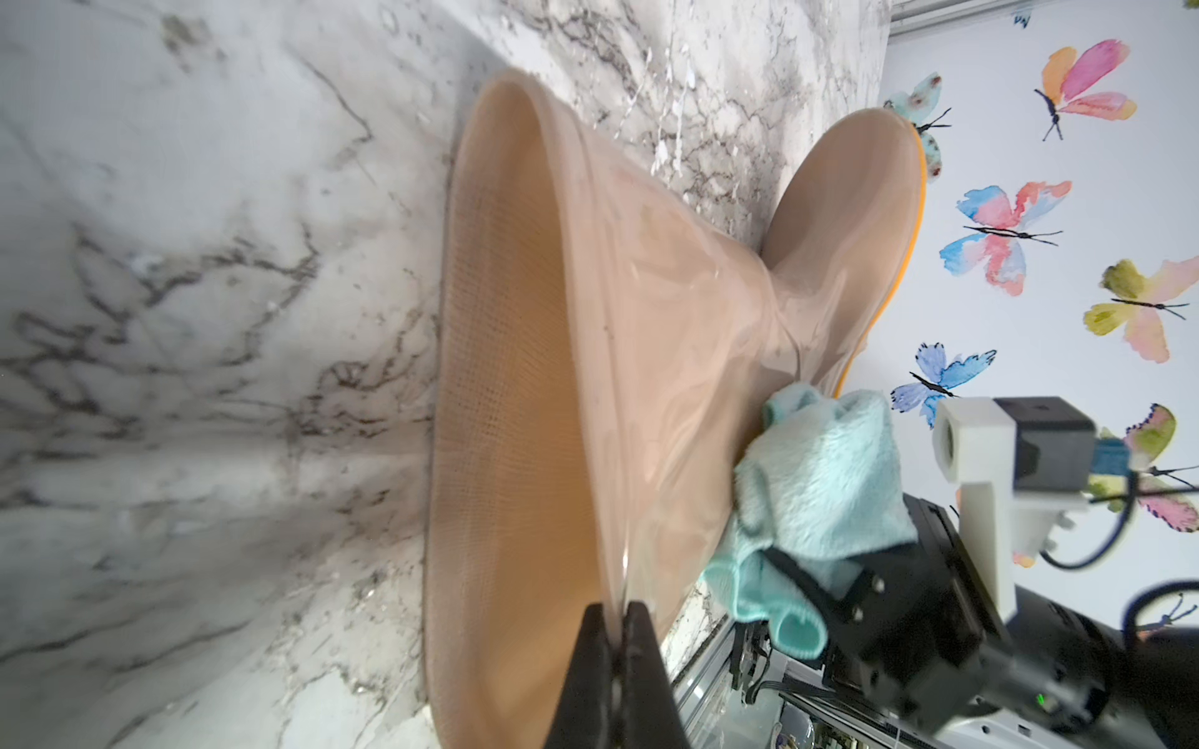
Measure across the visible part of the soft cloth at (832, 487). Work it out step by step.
Physical span: about 12.9 cm
Opposite edges: (769, 624), (877, 392)
Apparent span = sqrt((877 - 769)^2 + (624 - 392)^2) = 256 px
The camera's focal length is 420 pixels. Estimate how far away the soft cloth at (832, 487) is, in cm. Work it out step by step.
Depth = focal length * physical span / apparent span = 420 * 12.9 / 256 = 21.2 cm
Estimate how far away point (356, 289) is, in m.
0.091
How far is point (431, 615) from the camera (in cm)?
11.6
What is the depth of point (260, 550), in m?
0.084
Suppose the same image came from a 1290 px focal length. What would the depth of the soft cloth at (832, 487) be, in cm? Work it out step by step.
Depth = focal length * physical span / apparent span = 1290 * 12.9 / 256 = 65.0 cm
